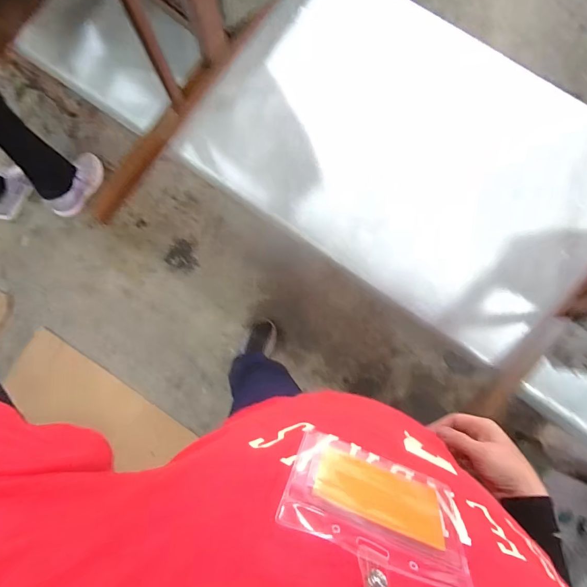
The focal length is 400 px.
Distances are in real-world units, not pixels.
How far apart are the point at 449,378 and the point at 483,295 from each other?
0.725 meters

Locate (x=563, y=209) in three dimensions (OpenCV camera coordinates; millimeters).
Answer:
(495, -150, 719)

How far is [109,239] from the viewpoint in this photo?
1.563 m

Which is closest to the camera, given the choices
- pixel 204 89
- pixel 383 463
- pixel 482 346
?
pixel 383 463

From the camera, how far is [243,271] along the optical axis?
151.3 cm

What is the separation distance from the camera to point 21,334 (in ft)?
5.023

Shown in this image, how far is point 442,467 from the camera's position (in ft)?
0.930

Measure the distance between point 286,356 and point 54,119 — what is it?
1.316 metres

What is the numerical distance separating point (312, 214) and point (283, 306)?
0.719 m

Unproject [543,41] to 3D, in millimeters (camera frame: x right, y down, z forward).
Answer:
(981, -975, 1600)

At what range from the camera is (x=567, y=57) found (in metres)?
1.568

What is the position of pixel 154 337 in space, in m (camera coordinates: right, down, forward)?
(-0.501, 0.169, 1.469)

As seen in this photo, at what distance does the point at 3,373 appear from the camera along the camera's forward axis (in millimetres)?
1477

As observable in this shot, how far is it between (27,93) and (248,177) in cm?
138.5

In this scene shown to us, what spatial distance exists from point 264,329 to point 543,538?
109.4 cm

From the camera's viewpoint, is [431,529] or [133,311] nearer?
[431,529]

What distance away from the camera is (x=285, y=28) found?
843mm

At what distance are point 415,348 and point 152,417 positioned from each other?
910 mm

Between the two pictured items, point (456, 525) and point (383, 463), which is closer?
point (456, 525)

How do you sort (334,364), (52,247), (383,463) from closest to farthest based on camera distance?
1. (383,463)
2. (334,364)
3. (52,247)

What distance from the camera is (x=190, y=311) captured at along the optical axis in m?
1.489

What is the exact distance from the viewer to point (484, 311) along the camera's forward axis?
2.344ft
